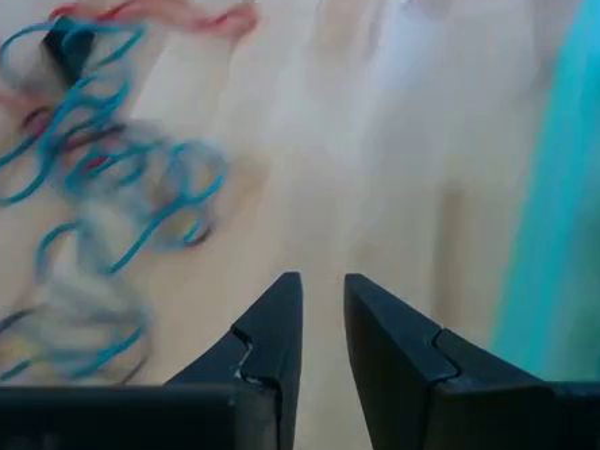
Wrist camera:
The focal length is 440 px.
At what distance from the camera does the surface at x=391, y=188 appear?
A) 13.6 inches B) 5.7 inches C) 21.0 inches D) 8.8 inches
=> D
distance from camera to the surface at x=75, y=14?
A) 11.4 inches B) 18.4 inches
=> A
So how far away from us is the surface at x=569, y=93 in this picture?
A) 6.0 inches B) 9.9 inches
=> B
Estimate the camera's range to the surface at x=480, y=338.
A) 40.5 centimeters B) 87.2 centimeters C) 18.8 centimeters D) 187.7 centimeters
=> C
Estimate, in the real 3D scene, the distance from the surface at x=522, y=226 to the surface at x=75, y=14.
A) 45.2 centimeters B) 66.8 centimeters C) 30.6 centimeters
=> C
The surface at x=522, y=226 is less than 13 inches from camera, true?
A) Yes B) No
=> A
